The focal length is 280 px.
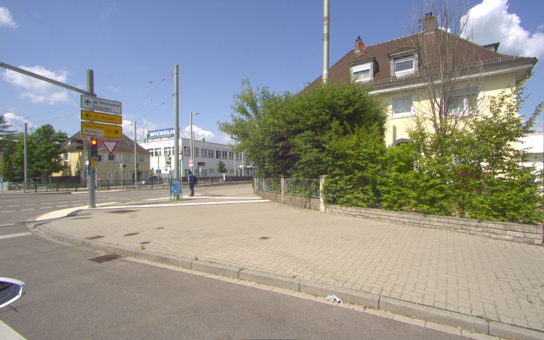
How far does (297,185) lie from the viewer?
38.3 feet

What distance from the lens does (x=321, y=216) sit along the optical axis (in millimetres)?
8810

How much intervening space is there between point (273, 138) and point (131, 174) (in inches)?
1927

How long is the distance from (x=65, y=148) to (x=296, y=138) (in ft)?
145

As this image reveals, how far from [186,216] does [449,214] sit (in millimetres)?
7799

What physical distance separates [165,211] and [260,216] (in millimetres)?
4306

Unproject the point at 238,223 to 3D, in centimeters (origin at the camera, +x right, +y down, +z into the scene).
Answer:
(-96, 134, 799)

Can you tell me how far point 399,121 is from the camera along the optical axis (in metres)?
16.7

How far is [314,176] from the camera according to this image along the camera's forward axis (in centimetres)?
1048

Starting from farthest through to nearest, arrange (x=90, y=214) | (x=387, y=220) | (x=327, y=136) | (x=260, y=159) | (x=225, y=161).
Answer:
(x=225, y=161)
(x=260, y=159)
(x=90, y=214)
(x=327, y=136)
(x=387, y=220)

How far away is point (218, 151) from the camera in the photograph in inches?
3043

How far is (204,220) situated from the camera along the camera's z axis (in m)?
8.76

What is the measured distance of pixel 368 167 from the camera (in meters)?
8.07

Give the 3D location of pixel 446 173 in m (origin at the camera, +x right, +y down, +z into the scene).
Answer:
(4.09, -0.03, 6.51)

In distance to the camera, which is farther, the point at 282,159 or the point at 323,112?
the point at 282,159

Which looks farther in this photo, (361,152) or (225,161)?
(225,161)

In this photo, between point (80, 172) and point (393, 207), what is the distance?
51.7 meters

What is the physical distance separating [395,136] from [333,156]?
9.51 meters

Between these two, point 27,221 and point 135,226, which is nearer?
point 135,226

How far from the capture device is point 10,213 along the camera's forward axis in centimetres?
1139

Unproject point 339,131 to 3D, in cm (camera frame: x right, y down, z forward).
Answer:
(223, -138, 921)

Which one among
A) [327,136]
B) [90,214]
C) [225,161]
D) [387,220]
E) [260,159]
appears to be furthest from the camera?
[225,161]

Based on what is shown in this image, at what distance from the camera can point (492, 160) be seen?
5578 mm
